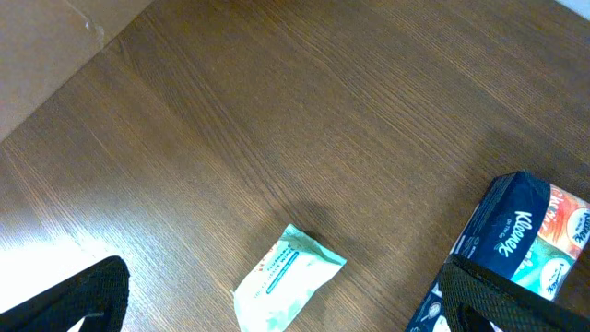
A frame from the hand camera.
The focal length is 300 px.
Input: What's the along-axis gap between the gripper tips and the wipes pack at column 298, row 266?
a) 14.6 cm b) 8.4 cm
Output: a) 14.6 cm
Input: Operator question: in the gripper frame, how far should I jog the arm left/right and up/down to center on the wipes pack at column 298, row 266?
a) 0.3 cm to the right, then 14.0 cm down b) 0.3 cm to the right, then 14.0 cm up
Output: a) 0.3 cm to the right, then 14.0 cm down
